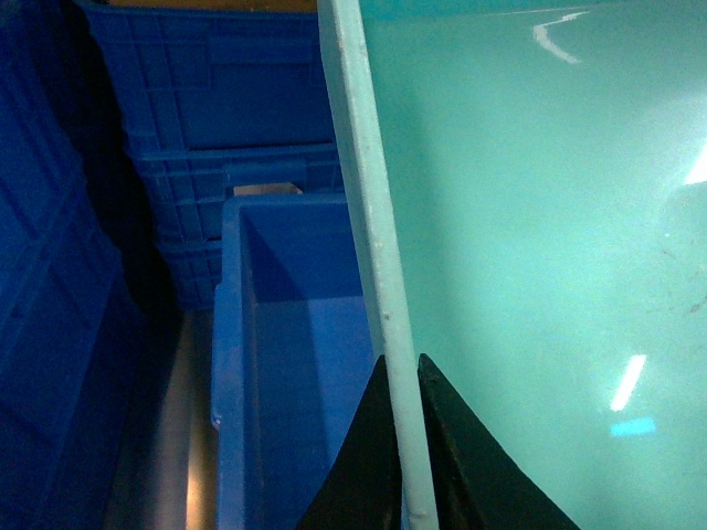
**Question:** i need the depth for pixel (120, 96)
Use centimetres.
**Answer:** 46.9 cm

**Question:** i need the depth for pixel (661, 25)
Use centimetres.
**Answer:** 19.4 cm

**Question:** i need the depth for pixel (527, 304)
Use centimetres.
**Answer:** 17.1 cm

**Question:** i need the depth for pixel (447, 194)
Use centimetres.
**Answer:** 17.2 cm

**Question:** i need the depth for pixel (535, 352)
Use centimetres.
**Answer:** 16.7 cm

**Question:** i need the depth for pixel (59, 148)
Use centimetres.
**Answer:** 45.9 cm

